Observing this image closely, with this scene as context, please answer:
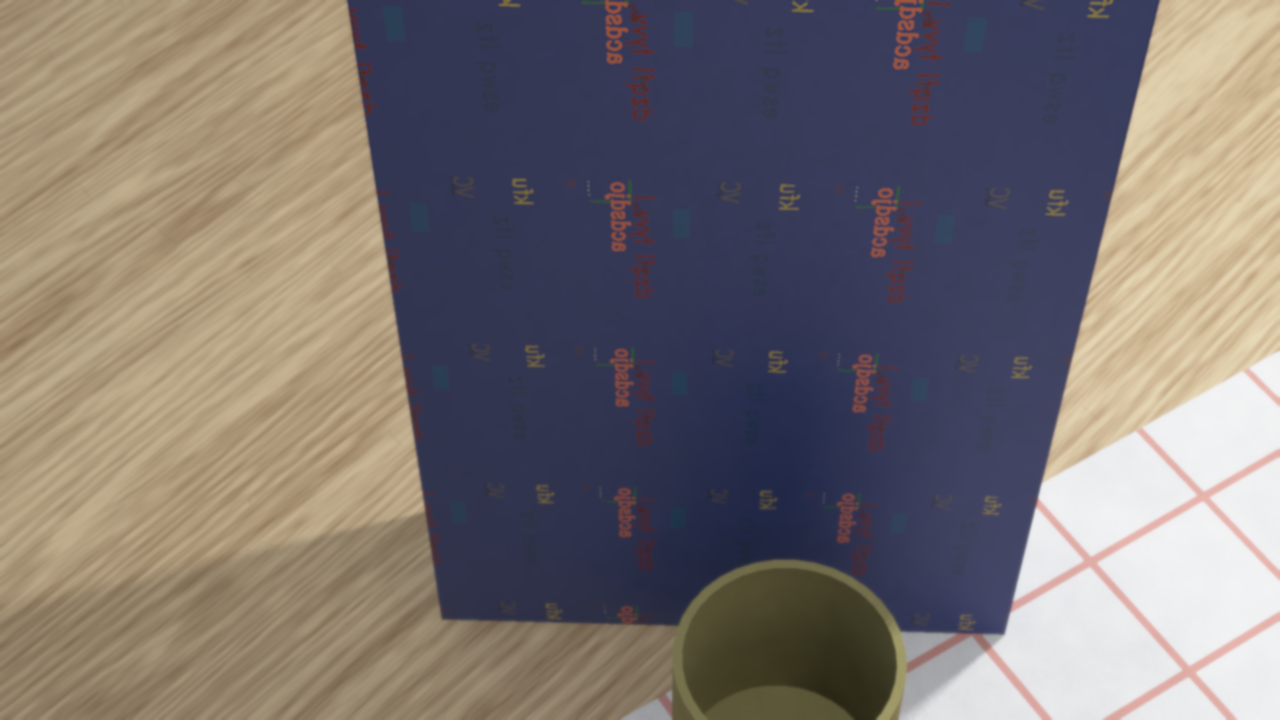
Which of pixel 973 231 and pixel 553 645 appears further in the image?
pixel 553 645

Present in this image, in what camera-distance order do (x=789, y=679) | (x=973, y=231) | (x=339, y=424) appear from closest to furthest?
1. (x=973, y=231)
2. (x=789, y=679)
3. (x=339, y=424)

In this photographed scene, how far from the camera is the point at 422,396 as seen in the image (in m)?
0.66

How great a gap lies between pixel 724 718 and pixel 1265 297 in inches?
11.54

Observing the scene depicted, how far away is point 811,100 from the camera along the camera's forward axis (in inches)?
21.82

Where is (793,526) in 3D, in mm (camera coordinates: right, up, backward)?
(51, -55, -709)

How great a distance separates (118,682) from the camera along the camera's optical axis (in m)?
0.75

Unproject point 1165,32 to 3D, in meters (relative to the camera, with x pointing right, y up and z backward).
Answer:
(0.233, 0.146, -0.953)

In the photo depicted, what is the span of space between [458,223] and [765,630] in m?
0.20

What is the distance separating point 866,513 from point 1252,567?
0.548ft

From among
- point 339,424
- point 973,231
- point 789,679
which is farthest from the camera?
point 339,424

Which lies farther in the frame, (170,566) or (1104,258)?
(1104,258)

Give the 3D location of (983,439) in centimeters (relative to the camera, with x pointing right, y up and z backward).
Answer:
(10.7, -2.5, -66.7)

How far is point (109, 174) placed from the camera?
0.90 m

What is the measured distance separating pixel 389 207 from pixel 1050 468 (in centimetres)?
32.1

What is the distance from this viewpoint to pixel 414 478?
80.6cm

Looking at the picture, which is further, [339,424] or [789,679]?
[339,424]

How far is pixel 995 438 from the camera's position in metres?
0.67

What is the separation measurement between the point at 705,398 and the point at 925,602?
5.44 inches

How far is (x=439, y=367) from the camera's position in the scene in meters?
0.65

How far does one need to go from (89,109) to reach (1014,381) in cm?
46.6

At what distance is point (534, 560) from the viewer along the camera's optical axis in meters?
0.73

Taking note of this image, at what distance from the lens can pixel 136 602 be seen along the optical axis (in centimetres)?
77.3
